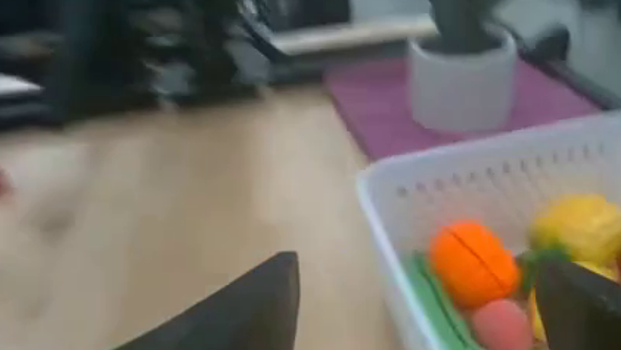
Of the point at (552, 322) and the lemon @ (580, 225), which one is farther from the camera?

The lemon @ (580, 225)

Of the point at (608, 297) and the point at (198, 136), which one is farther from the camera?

The point at (198, 136)

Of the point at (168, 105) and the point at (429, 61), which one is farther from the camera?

The point at (168, 105)

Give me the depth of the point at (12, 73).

298 millimeters

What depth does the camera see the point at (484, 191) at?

283 millimeters

